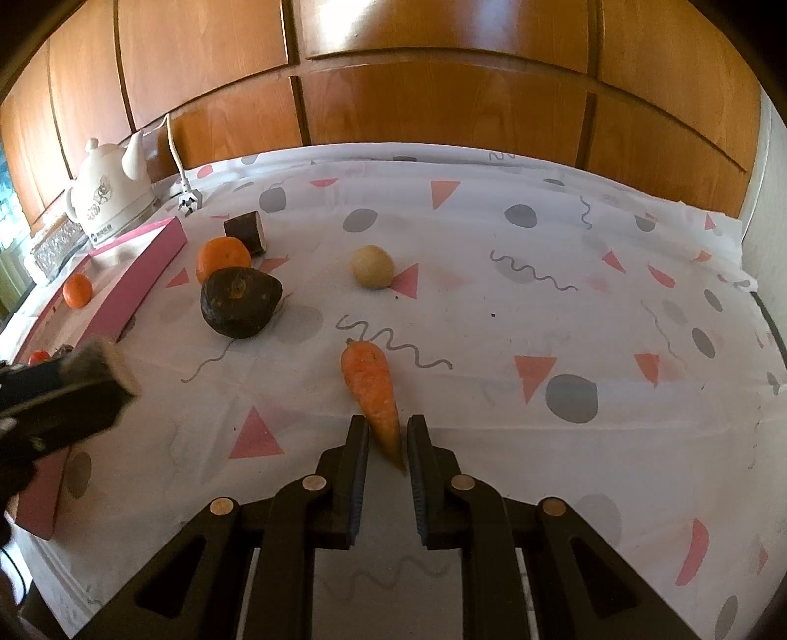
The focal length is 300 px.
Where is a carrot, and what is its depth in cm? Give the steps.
Position in the image: (371, 384)
Opposite edges: (358, 340), (384, 456)
Span in the image = √((384 − 358)² + (456 − 340)²) = 119 px
Physical span ≈ 5.2 cm
Depth = focal length × physical span / span in the image = 300 × 5.2 / 119 = 13.1 cm
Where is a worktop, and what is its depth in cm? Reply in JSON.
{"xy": [492, 305], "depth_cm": 16.9}
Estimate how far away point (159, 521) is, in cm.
8.9
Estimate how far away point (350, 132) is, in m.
0.338
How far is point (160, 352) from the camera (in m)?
0.154
